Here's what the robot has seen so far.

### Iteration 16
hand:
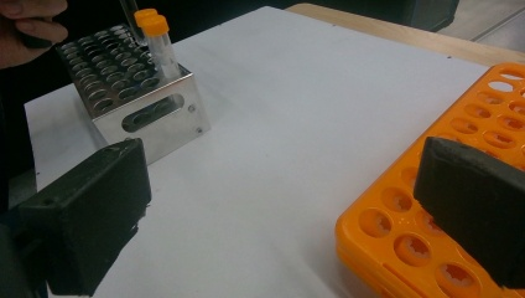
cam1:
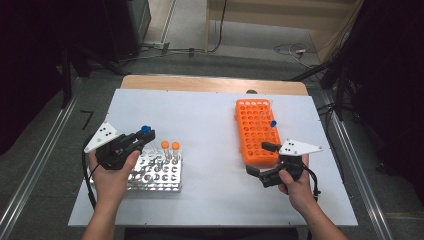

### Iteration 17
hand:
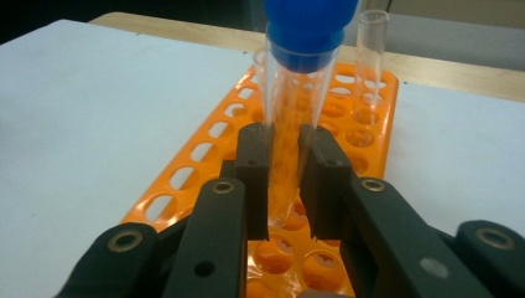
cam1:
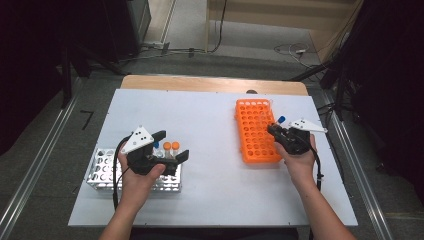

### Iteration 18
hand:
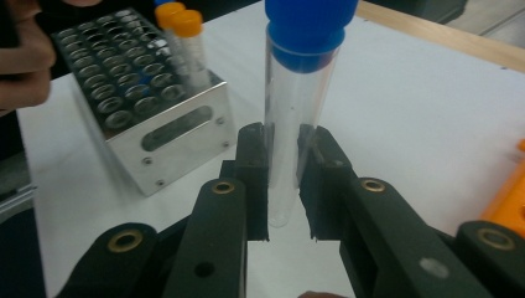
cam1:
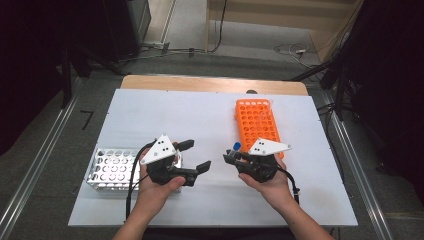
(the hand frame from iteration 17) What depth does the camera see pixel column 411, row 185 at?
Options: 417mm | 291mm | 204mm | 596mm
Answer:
204mm
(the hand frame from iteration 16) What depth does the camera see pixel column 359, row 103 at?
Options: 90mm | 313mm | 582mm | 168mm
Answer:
313mm
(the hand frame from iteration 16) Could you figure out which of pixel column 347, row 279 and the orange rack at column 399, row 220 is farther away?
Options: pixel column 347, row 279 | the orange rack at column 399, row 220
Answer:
pixel column 347, row 279
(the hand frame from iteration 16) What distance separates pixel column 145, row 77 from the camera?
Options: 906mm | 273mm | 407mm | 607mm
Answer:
273mm
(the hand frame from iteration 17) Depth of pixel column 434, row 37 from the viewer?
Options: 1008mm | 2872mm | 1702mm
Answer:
1702mm
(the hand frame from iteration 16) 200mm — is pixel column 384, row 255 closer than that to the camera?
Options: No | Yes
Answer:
Yes
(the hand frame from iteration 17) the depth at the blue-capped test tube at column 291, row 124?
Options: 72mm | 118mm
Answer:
72mm
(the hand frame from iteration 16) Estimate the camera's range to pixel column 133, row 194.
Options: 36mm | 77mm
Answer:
77mm
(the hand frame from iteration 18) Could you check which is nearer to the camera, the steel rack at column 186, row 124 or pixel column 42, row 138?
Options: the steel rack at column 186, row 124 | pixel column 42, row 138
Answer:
the steel rack at column 186, row 124
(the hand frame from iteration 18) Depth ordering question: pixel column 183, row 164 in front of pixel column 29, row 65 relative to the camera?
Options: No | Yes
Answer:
No
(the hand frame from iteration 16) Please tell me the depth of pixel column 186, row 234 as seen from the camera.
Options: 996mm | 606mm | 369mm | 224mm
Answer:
224mm
